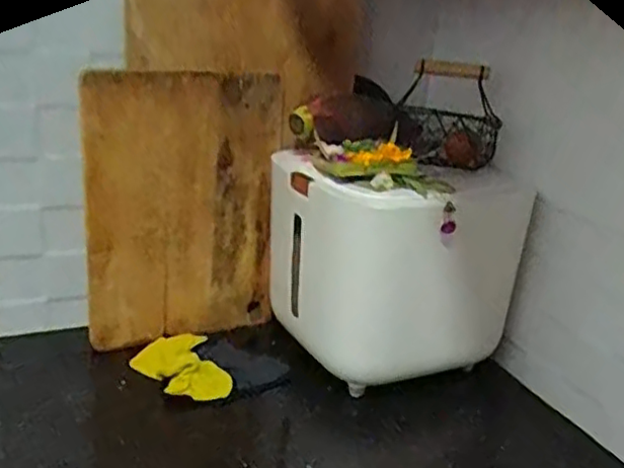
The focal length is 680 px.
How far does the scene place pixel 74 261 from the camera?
2.921 feet

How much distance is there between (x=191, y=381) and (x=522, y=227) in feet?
1.416

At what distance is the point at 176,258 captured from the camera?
893 millimetres

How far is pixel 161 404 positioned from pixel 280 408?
0.134 meters

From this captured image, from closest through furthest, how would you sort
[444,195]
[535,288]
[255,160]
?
[444,195], [535,288], [255,160]

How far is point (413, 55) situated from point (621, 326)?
498 millimetres

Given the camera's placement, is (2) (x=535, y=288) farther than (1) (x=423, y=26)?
No

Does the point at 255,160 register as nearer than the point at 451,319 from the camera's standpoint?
No

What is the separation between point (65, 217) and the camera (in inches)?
34.53

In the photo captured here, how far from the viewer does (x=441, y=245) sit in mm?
741

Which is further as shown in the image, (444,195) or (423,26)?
(423,26)

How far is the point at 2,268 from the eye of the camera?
3.017ft

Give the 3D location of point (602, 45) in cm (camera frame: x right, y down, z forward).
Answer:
(34.2, -22.3, 80.0)

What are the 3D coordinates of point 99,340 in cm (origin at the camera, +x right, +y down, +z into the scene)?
(-28.0, 14.1, 89.1)

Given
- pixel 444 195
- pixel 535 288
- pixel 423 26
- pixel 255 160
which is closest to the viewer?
pixel 444 195

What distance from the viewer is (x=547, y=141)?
823 millimetres

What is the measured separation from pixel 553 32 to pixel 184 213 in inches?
21.12

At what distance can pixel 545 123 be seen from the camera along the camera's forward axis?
82.7 cm

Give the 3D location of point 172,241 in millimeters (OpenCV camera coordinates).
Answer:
(-196, 11, 951)

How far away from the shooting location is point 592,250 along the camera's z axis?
2.595 feet

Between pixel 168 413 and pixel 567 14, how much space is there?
660 millimetres

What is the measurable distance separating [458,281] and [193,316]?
382 millimetres

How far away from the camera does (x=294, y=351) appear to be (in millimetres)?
861
